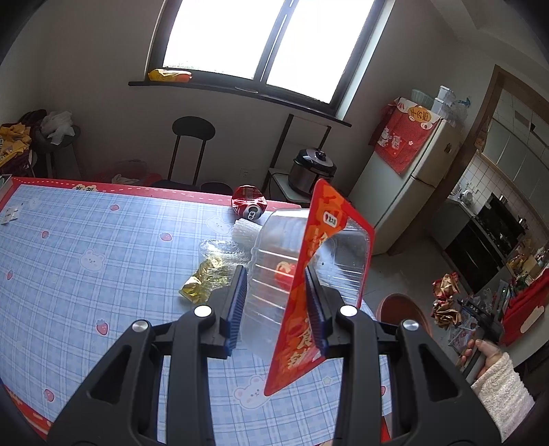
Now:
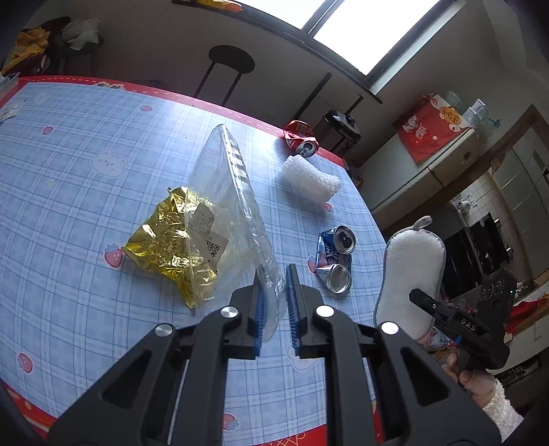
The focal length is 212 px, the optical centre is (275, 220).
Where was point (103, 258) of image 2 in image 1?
[96, 329]
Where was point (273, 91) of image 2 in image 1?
[243, 147]
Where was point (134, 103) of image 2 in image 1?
[105, 203]
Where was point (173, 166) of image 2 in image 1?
[137, 257]
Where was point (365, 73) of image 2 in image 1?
[328, 101]
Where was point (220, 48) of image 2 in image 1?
[181, 120]
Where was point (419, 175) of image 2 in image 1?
[406, 186]
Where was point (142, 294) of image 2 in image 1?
hidden
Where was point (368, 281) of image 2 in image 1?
hidden
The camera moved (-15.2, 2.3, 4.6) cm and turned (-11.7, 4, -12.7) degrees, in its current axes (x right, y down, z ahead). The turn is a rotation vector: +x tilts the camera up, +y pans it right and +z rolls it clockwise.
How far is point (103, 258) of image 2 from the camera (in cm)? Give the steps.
Match in image 1: (96, 329)
Lens distortion: too large to triangulate
Depth by eye ≈ 18.4 cm
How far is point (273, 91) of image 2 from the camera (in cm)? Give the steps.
Match in image 1: (243, 147)
Lens distortion: too large to triangulate
Depth by eye ≈ 118.5 cm
